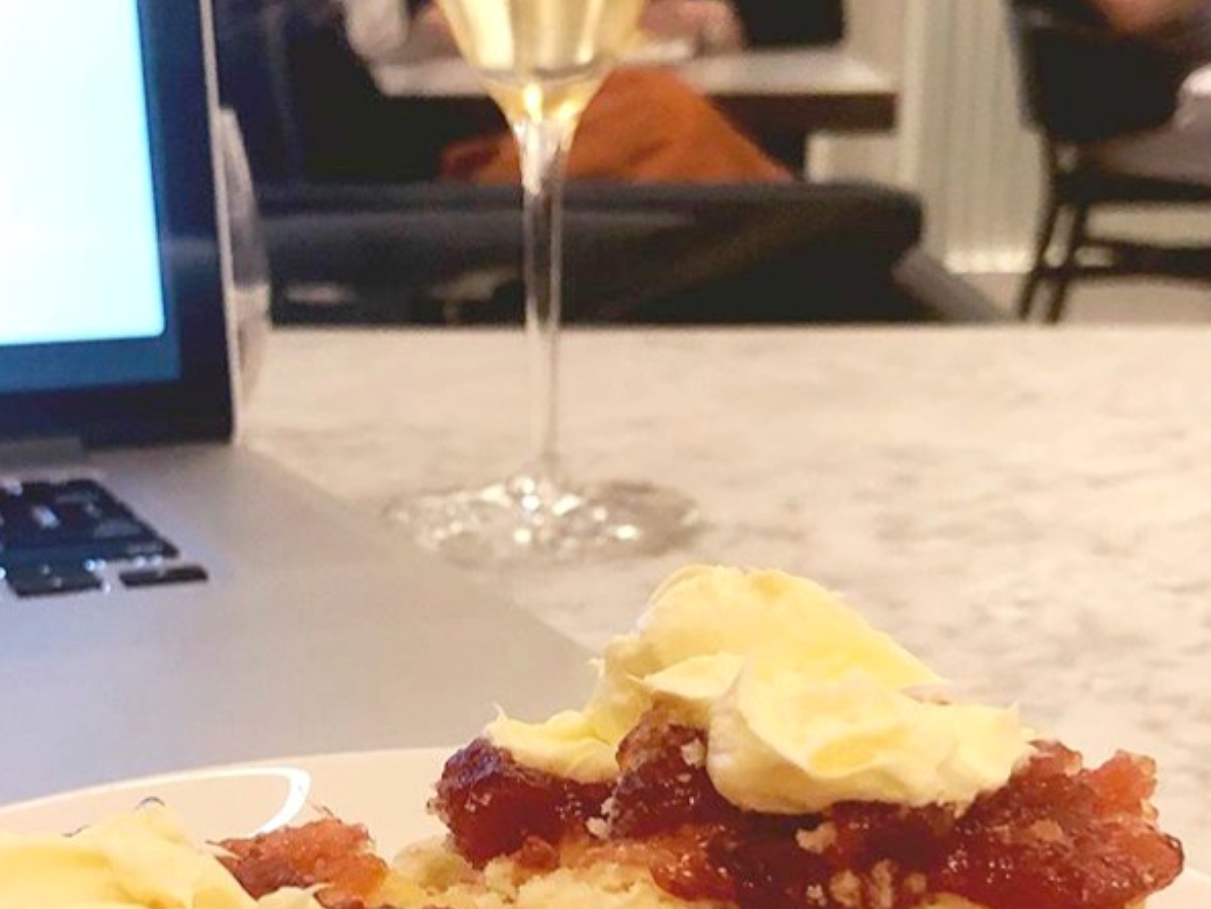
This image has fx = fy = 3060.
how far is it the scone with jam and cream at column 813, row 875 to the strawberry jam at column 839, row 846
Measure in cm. 0.4 cm
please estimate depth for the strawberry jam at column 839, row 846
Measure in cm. 28.5 cm
